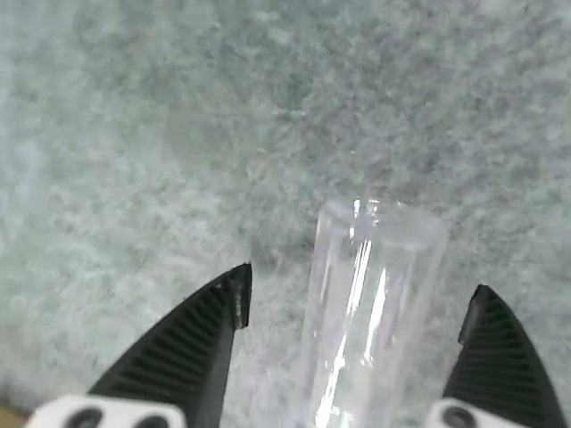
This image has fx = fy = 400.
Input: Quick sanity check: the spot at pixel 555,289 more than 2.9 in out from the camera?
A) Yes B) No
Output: A)
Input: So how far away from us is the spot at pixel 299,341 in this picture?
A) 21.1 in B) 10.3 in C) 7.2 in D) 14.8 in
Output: C)
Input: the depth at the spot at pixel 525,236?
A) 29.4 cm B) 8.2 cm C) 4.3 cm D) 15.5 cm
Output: D)
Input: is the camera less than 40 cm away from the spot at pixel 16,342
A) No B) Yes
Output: B)
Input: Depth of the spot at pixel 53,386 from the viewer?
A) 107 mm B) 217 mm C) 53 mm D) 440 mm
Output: B)
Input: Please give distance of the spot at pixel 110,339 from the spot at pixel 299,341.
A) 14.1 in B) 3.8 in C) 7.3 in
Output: B)
